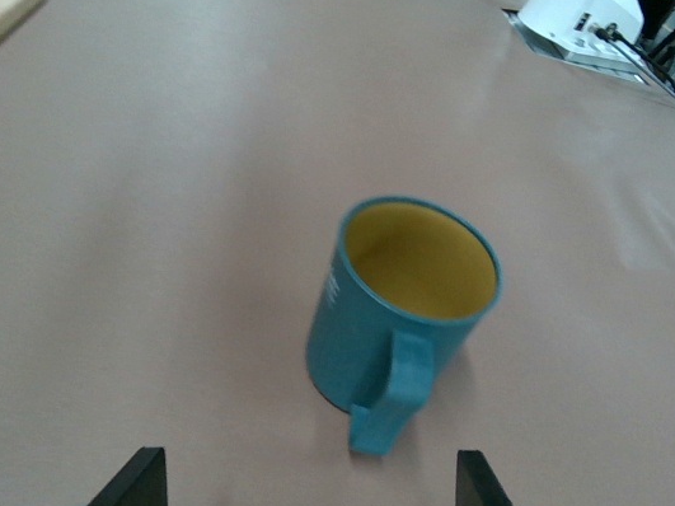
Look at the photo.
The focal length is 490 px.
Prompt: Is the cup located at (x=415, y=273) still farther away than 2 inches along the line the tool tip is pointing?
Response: Yes.

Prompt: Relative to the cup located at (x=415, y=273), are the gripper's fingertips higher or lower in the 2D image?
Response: The gripper's fingertips are lower in the 2D image.

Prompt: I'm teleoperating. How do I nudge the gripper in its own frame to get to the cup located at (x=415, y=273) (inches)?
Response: It's 2.0 inches right, 2.0 inches up and 4.8 inches forward.

